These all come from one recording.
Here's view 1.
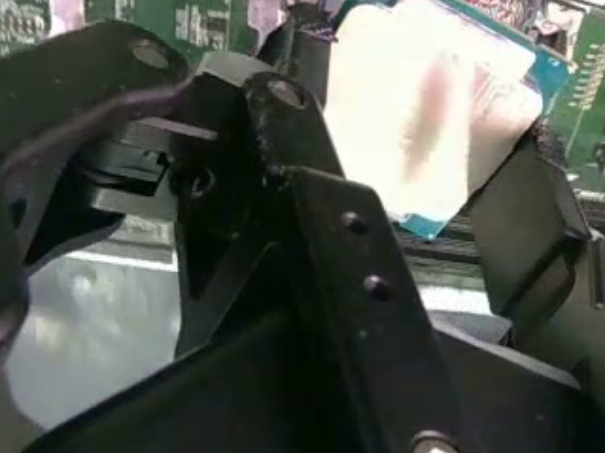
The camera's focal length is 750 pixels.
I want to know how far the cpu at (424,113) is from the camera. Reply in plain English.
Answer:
The camera sees the cpu at (424,113) at a depth of 13.6 centimeters.
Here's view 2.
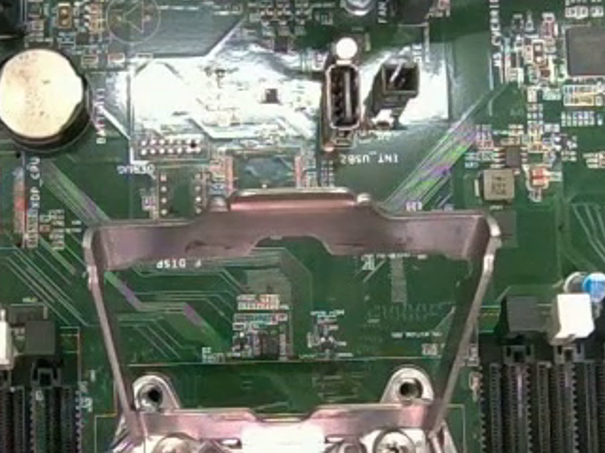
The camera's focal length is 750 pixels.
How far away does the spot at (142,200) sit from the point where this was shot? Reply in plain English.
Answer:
In this image, the depth of the spot at (142,200) is roughly 16.5 centimeters.
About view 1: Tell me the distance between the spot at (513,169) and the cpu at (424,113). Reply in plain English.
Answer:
The distance of the spot at (513,169) from the cpu at (424,113) is about 2.1 centimeters.
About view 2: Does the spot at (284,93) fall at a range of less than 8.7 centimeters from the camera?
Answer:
nope
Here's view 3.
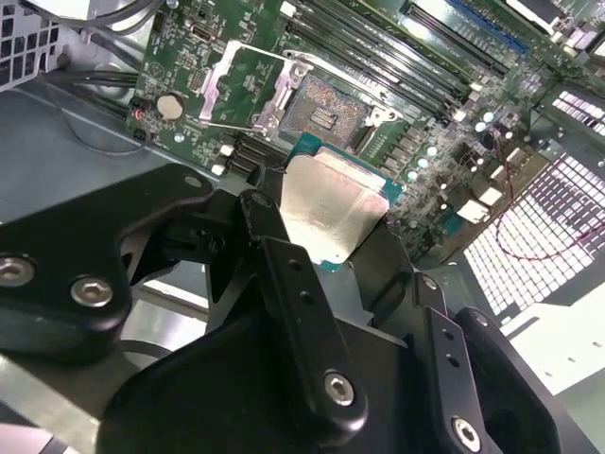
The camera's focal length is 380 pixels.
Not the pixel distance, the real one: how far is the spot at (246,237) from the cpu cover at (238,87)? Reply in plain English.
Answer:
Measured in 3D, the distance from the spot at (246,237) to the cpu cover at (238,87) is 23.0 centimeters.
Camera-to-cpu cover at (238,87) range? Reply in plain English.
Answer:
The cpu cover at (238,87) lies at roughly 29.3 centimeters from the camera.
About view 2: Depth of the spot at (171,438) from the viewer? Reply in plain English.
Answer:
The z-distance from the camera to the spot at (171,438) is 15.2 centimeters.
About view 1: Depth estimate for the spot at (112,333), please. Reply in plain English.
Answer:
The camera is separated from the spot at (112,333) by 24.3 centimeters.
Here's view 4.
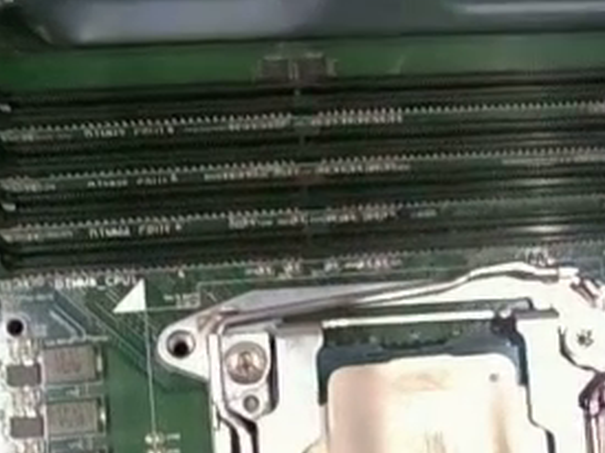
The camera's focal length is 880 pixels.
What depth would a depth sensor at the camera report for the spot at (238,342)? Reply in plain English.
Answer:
The estimated depth of the spot at (238,342) from the camera is 17.0 centimeters.
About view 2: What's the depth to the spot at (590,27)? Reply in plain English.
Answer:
The spot at (590,27) sits 17.9 centimeters from the camera.
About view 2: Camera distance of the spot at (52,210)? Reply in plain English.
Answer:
The spot at (52,210) sits 16.3 centimeters from the camera.
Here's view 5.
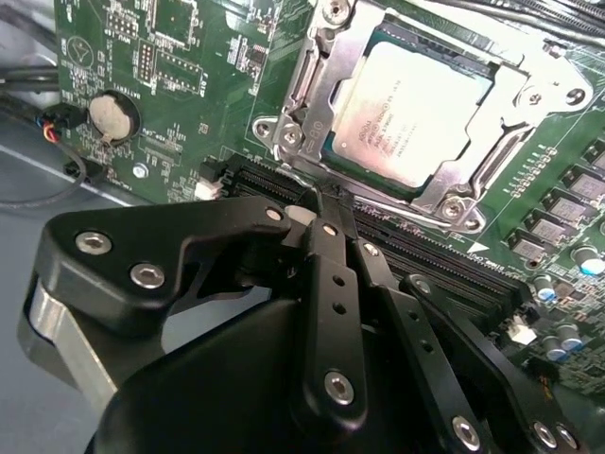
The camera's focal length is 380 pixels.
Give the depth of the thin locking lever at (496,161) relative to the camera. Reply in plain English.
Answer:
The distance between the lens and the thin locking lever at (496,161) is 13.2 centimeters.
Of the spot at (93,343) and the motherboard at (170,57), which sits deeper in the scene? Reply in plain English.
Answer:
Depth comparison of the spot at (93,343) and the motherboard at (170,57): the farther is the motherboard at (170,57).
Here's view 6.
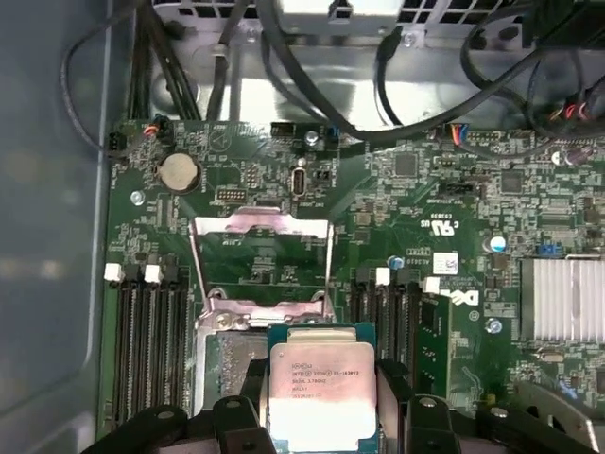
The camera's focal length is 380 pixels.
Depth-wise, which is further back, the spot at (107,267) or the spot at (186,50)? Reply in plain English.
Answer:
Of the spot at (107,267) and the spot at (186,50), the one with the larger depth is the spot at (186,50).
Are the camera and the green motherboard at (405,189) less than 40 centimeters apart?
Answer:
yep
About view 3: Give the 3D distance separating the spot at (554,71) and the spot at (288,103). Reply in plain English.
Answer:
The 3D distance between the spot at (554,71) and the spot at (288,103) comes to 20.1 centimeters.
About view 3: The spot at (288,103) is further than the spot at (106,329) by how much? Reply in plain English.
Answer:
Along the optical axis, the spot at (288,103) lies beyond the spot at (106,329) by 23.7 centimeters.
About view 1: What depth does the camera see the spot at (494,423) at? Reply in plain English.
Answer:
The distance between the lens and the spot at (494,423) is 8.1 centimeters.
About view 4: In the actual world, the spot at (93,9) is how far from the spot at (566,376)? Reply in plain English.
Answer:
The real-world distance between the spot at (93,9) and the spot at (566,376) is approximately 12.0 centimeters.
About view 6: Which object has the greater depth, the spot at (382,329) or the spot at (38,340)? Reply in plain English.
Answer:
Between the spot at (382,329) and the spot at (38,340), the greater distance from the camera belongs to the spot at (382,329).
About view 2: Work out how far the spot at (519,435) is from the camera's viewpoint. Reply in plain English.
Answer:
Relative to the camera, the spot at (519,435) sits at a depth of 16.1 centimeters.
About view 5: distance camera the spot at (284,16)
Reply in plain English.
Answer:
The distance between the lens and the spot at (284,16) is 12.9 centimeters.
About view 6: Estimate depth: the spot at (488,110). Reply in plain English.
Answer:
The spot at (488,110) is at a depth of 21.8 centimeters.
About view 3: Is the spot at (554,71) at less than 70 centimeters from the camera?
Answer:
yep
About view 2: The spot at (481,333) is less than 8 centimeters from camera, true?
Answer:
nope
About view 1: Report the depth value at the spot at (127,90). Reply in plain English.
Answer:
The depth of the spot at (127,90) is 9.4 centimeters.
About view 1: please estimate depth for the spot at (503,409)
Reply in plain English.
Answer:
The spot at (503,409) appears at a camera distance of 8.3 centimeters.
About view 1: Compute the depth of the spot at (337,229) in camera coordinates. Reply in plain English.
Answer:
The range from the camera to the spot at (337,229) is 8.3 centimeters.
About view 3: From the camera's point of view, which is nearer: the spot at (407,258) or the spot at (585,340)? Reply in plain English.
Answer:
For the spot at (407,258) versus the spot at (585,340), closer to the camera is the spot at (407,258).
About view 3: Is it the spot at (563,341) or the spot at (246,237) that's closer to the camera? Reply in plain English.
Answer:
Looking at the spot at (563,341) and the spot at (246,237), the camera sits closer to the spot at (246,237).
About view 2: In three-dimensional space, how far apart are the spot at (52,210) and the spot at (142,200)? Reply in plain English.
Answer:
Straight-line distance, the spot at (52,210) to the spot at (142,200): 2.0 centimeters.
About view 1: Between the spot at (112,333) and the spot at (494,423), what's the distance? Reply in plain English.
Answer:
distance from the spot at (112,333) to the spot at (494,423) is roughly 18.1 centimeters
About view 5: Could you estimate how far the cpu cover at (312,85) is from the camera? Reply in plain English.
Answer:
The z-distance from the camera to the cpu cover at (312,85) is 13.4 centimeters.
